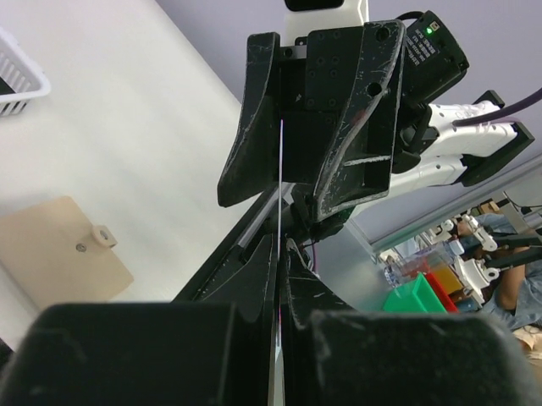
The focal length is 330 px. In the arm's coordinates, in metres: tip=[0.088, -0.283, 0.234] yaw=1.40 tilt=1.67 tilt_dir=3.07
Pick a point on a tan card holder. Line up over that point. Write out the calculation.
Tan card holder: at (57, 255)
Going straight down, the gripper lands at: (80, 378)
Gap right in the picture ≈ -0.062 m
Gap up in the picture ≈ 0.077 m
Picture right, in the arm's axes = (cos(yaw), sin(yaw)) = (cos(1.40), sin(1.40)) = (0.170, 0.985)
Picture up, in the arm's axes = (-sin(yaw), cos(yaw)) = (-0.985, 0.170)
Move = gap right × picture right + gap up × picture up = -0.062 × (0.170, 0.985) + 0.077 × (-0.985, 0.170) = (-0.086, -0.048) m
Target = tip + move = (0.088, -0.283) + (-0.086, -0.048) = (0.002, -0.331) m
Length of the move = √((-0.086)² + (-0.048)²) = 0.098 m
Lined up already (within 0.02 m)? 0.098 ≥ 0.02, so no
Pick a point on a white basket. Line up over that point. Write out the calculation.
White basket: at (21, 72)
Going straight down, the gripper lands at: (80, 378)
Gap right in the picture ≈ -0.182 m
Gap up in the picture ≈ 0.235 m
Picture right, in the arm's axes = (cos(yaw), sin(yaw)) = (cos(1.40), sin(1.40)) = (0.170, 0.985)
Picture up, in the arm's axes = (-sin(yaw), cos(yaw)) = (-0.985, 0.170)
Move = gap right × picture right + gap up × picture up = -0.182 × (0.170, 0.985) + 0.235 × (-0.985, 0.170) = (-0.262, -0.139) m
Target = tip + move = (0.088, -0.283) + (-0.262, -0.139) = (-0.174, -0.422) m
Length of the move = √((-0.262)² + (-0.139)²) = 0.297 m
Lined up already (within 0.02 m)? 0.297 ≥ 0.02, so no
